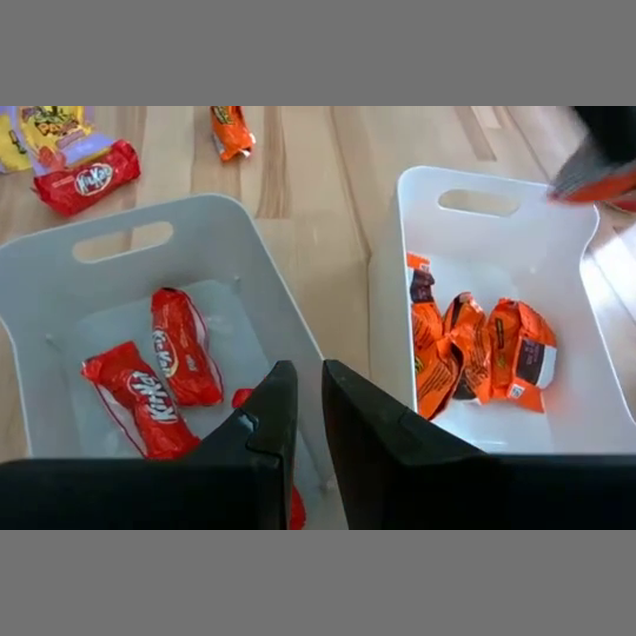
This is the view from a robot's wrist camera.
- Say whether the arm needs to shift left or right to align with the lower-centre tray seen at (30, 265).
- left
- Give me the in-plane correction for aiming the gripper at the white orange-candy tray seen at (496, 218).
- 0.145 m to the right and 0.024 m up
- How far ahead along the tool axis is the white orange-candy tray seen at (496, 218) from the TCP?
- approx. 0.190 m
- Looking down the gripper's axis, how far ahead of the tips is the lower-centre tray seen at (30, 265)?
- approx. 0.101 m
